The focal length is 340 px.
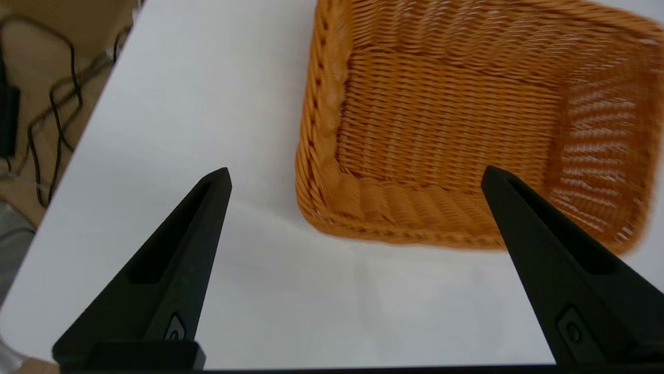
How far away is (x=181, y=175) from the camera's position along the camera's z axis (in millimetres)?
293

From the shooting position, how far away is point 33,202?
3.041 feet

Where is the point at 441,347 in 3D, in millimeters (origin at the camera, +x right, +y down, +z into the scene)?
(110, 164, 350)

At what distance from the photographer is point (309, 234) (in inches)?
12.51

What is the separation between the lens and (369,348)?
0.335 metres

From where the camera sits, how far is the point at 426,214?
285mm

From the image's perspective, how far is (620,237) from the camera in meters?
0.290

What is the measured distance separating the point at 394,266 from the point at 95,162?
0.935ft

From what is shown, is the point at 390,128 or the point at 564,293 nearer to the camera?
the point at 564,293

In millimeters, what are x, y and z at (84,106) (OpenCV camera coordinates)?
(-713, -241, 936)

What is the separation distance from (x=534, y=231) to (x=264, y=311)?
0.892 ft

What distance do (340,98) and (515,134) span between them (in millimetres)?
190

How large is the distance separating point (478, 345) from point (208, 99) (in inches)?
14.49

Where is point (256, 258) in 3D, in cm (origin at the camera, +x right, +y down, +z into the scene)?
(-7.5, 6.2, 30.9)

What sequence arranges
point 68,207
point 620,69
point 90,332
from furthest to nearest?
point 620,69 > point 68,207 > point 90,332

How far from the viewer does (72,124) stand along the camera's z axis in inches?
36.78

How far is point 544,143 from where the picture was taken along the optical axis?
0.351m

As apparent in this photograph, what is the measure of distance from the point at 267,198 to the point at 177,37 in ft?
0.522

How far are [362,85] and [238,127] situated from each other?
0.395 ft

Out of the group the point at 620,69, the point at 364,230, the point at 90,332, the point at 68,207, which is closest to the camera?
the point at 90,332

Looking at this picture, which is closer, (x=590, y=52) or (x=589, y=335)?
(x=589, y=335)

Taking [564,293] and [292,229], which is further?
[292,229]

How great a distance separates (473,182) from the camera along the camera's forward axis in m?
0.341
